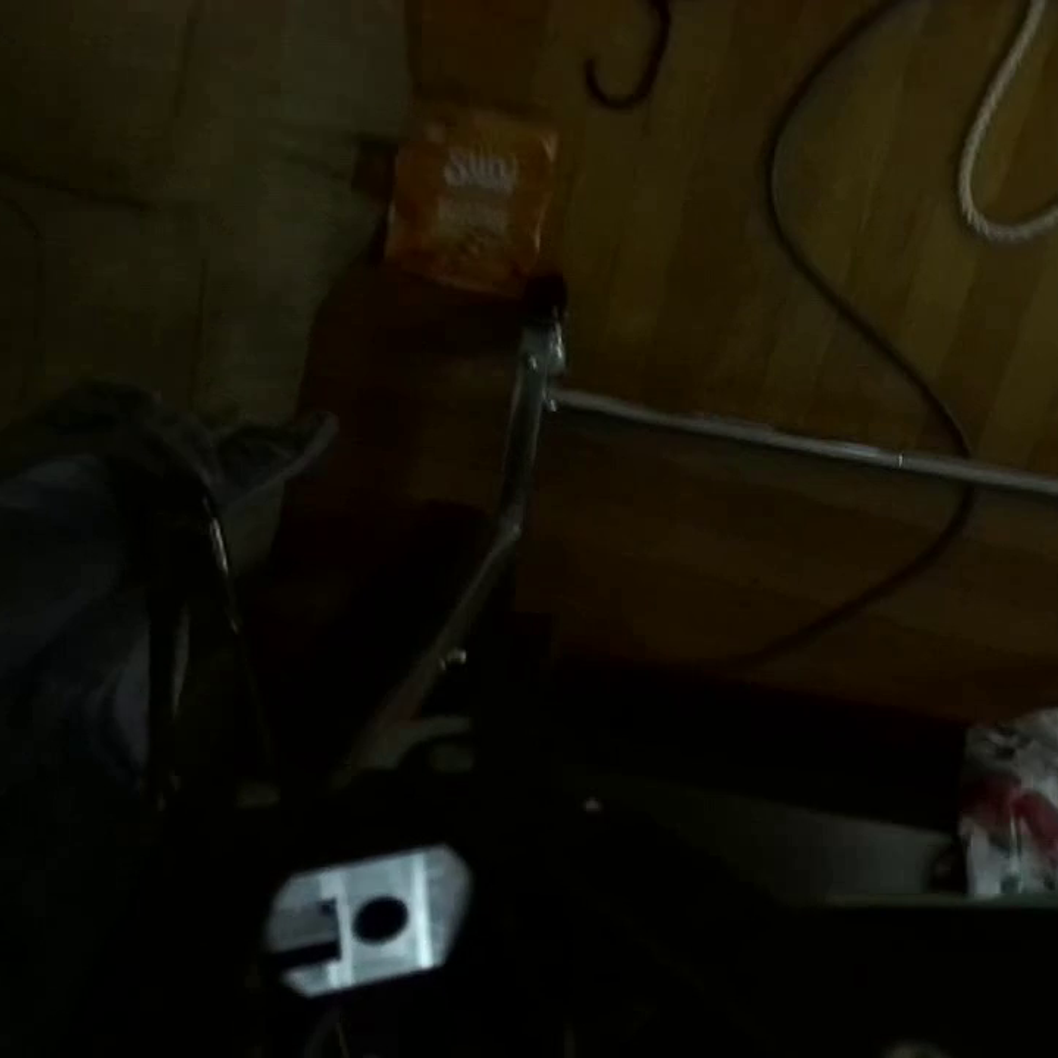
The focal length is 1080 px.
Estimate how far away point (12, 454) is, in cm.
33.9
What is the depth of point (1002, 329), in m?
0.94
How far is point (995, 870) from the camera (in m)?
0.58
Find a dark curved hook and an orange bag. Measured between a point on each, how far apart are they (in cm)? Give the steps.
Dark curved hook: pixel (629, 100), depth ≈ 89.1 cm
Orange bag: pixel (473, 174), depth ≈ 89.3 cm
Gap in the image plane ≈ 14.2 cm
Depth gap = 89.3 - 89.1 = 0.2 cm
Distance = √(gap in the image plane² + depth gap²) = √(14.2² + 0.2²) = 14.2 cm
